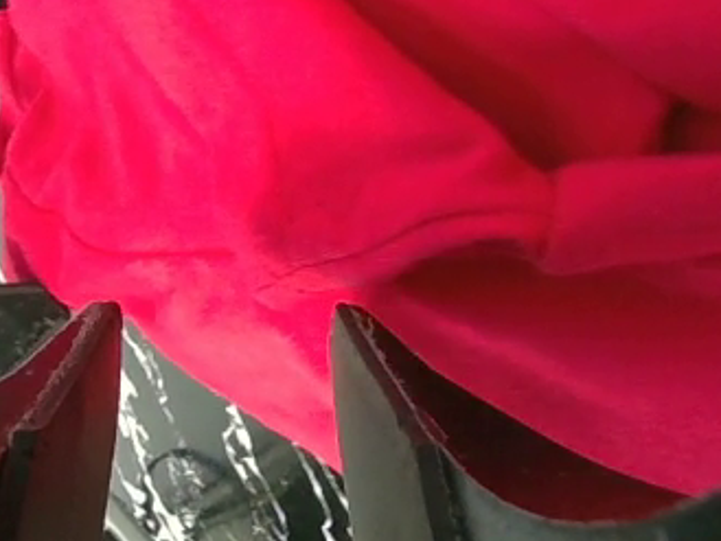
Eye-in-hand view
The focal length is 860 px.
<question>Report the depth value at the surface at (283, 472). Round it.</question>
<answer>26cm</answer>
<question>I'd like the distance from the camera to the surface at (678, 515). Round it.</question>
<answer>4cm</answer>
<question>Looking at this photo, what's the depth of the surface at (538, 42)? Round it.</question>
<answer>11cm</answer>
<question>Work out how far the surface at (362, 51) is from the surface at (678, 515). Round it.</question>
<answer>9cm</answer>
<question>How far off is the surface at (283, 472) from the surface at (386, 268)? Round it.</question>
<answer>14cm</answer>
